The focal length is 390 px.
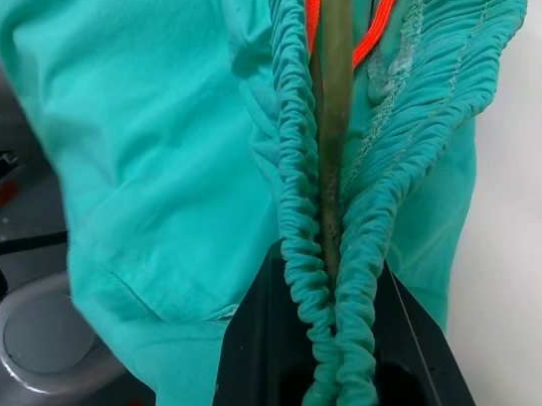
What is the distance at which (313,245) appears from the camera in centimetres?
6.7

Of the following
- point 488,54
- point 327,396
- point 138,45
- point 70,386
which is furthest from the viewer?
point 70,386

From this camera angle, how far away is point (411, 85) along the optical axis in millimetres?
94

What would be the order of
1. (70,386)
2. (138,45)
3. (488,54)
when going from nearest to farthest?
(488,54)
(138,45)
(70,386)

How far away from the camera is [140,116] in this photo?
129 millimetres

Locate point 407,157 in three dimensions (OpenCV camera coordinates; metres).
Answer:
(0.026, -0.009, 0.075)

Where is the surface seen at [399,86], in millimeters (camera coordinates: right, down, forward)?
(32, -29, 97)

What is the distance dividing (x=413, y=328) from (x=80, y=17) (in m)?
0.146

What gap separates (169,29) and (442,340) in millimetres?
121

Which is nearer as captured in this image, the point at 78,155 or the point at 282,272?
the point at 282,272

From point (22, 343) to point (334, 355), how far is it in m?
0.279

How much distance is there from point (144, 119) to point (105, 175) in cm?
2.3

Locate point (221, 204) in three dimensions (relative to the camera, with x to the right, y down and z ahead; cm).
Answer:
(-1.5, 0.1, 11.7)

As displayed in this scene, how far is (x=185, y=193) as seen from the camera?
4.73 inches

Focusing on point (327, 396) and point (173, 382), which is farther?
point (173, 382)

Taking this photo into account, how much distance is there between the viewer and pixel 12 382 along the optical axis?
0.256m

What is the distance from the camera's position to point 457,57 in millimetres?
92

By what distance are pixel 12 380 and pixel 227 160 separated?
245 millimetres

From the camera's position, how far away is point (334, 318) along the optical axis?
6.2cm

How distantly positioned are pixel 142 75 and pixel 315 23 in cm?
7.2

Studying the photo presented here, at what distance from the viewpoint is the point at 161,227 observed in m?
0.120

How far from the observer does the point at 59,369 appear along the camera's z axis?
0.877 feet
